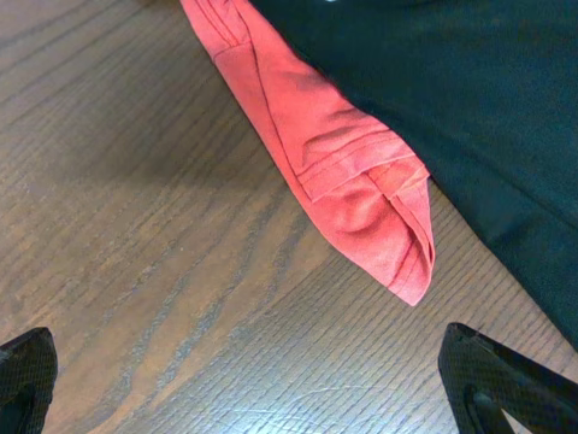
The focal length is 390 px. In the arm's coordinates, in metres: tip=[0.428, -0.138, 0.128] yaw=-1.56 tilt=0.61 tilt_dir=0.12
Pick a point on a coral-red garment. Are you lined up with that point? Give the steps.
Coral-red garment: at (353, 172)
Where the gripper would land if lowered vertically: (262, 315)
Error right in the image ≈ 0.051 m
Error up in the image ≈ 0.078 m
Image right, in the arm's axes = (cos(yaw), sin(yaw)) = (cos(-1.56), sin(-1.56)) = (0.011, -1.000)
Image up, in the arm's axes = (-sin(yaw), cos(yaw)) = (1.000, 0.011)
Move = error right × image right + error up × image up = 0.051 × (0.011, -1.000) + 0.078 × (1.000, 0.011) = (0.079, -0.050) m
New position = tip + move = (0.428, -0.138) + (0.079, -0.050) = (0.507, -0.188) m
Distance to move = √(0.079² + (-0.050)²) = 0.093 m
Lined up (within 0.02 m)? 0.093 ≥ 0.02, so no
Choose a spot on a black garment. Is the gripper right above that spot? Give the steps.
Black garment: at (493, 77)
Where the gripper would land if lowered vertically: (262, 315)
Error right in the image ≈ 0.135 m
Error up in the image ≈ 0.138 m
Image right, in the arm's axes = (cos(yaw), sin(yaw)) = (cos(-1.56), sin(-1.56)) = (0.011, -1.000)
Image up, in the arm's axes = (-sin(yaw), cos(yaw)) = (1.000, 0.011)
Move = error right × image right + error up × image up = 0.135 × (0.011, -1.000) + 0.138 × (1.000, 0.011) = (0.139, -0.133) m
New position = tip + move = (0.428, -0.138) + (0.139, -0.133) = (0.567, -0.271) m
Distance to move = √(0.139² + (-0.133)²) = 0.192 m
Lined up (within 0.02 m)? 0.192 ≥ 0.02, so no
